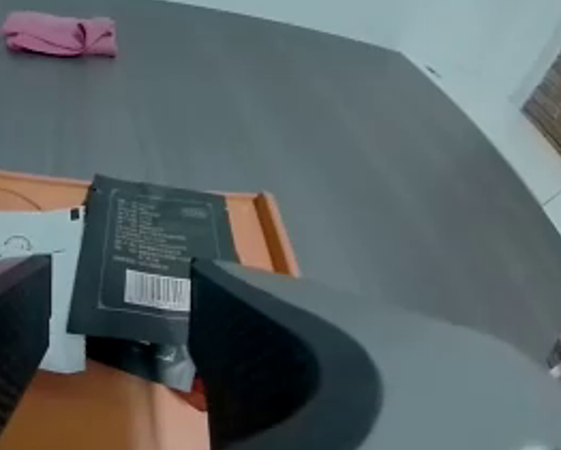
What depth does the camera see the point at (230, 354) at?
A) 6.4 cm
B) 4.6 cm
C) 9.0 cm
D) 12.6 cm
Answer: C) 9.0 cm
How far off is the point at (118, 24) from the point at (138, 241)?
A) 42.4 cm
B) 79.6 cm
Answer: A) 42.4 cm
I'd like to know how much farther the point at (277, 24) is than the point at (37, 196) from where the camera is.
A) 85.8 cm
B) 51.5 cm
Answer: B) 51.5 cm
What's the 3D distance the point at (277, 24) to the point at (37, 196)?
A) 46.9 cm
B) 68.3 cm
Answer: B) 68.3 cm
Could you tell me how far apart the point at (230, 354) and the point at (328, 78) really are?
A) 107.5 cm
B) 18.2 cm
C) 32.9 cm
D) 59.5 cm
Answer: D) 59.5 cm
